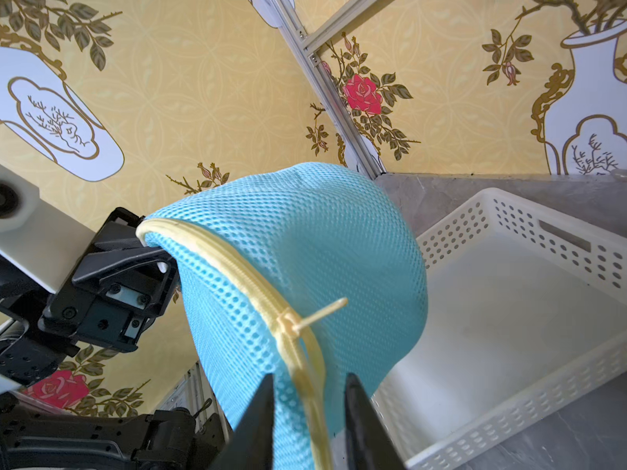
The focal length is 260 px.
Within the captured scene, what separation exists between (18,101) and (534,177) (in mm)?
988

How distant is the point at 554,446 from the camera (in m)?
0.272

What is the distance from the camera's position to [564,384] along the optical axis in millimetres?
258

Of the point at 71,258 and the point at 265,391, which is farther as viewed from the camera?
the point at 71,258

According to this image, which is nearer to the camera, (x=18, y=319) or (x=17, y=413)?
(x=18, y=319)

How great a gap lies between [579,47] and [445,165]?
0.312 m

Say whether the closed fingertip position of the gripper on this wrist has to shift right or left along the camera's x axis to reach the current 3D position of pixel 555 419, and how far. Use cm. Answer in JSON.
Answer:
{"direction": "right", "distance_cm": 25.5}

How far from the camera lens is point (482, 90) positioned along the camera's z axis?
1.620ft

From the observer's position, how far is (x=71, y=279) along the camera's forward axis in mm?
179

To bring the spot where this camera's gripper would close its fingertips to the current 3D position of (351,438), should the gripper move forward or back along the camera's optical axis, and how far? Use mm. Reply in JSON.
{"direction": "back", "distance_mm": 26}

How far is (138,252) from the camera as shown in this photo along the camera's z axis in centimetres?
17.4

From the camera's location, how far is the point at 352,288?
0.136 metres

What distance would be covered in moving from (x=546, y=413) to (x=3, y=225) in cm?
47.9

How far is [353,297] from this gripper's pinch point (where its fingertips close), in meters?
0.051

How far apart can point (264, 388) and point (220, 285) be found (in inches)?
1.50

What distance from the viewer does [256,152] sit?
2.375 ft

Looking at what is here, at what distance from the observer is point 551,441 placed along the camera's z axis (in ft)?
0.904

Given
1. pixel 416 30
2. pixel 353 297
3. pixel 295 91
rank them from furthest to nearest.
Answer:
pixel 295 91 > pixel 416 30 > pixel 353 297

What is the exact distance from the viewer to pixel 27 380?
0.224 meters

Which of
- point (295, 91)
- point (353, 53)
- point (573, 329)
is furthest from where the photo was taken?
point (295, 91)

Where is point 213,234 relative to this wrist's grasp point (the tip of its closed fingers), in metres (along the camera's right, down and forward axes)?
(-0.040, -0.051, 0.016)

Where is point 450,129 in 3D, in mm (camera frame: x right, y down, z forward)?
(300, -215, 594)

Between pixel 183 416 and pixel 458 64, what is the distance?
75.5 centimetres

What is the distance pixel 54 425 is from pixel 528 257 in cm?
74.1

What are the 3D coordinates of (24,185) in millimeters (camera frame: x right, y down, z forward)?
(-188, -30, 165)

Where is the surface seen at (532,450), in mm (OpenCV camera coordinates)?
(225, 207, 279)

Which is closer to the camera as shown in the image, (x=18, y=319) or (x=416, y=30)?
(x=18, y=319)
